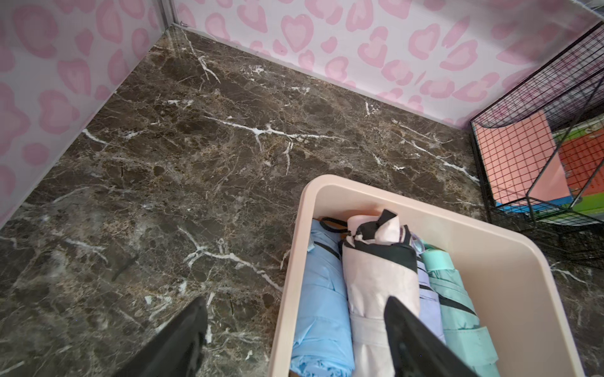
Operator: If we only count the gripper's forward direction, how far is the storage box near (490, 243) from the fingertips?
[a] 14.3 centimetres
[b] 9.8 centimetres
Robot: a
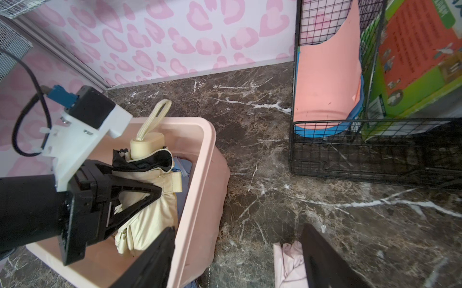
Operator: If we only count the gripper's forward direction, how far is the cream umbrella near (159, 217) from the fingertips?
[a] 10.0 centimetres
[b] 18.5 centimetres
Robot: a
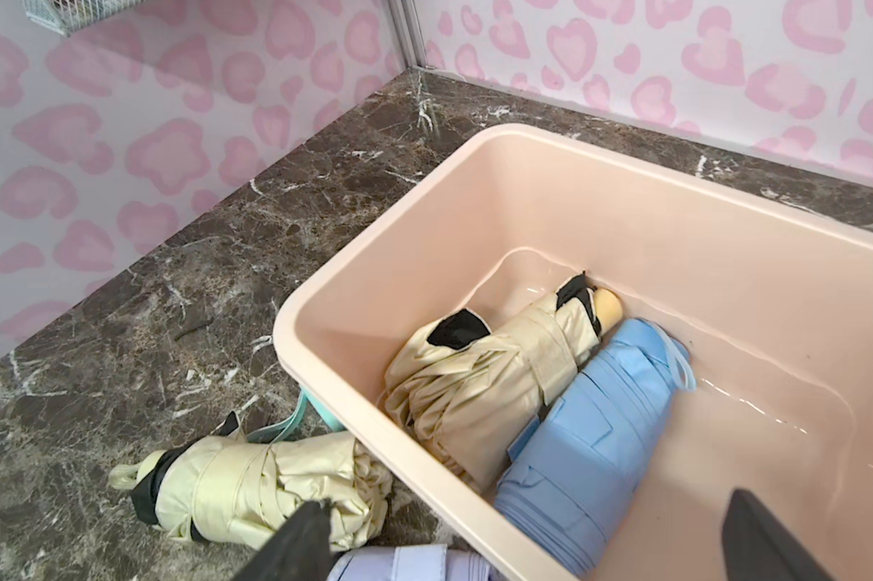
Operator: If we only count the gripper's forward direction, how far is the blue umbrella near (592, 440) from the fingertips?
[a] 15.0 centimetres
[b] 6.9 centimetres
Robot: a
